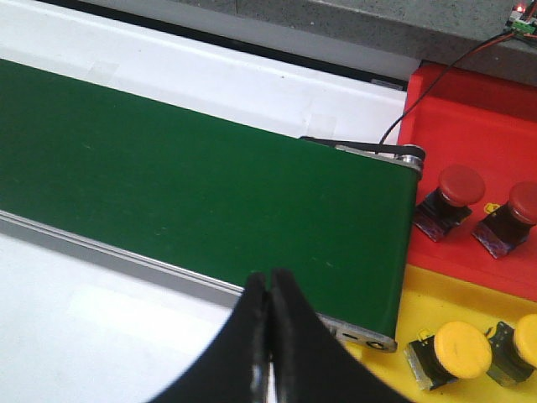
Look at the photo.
Relative to my fingers, the yellow button at [463, 352] is on my right.
The side offset from the fingertips to the red tray at [476, 122] works out to 23.6 cm right.
To reach the yellow tray at [435, 298], the hand has to go right.
In the tool frame, the up-or-down offset from the tool line to the yellow button at [463, 352] is 12.8 cm down.
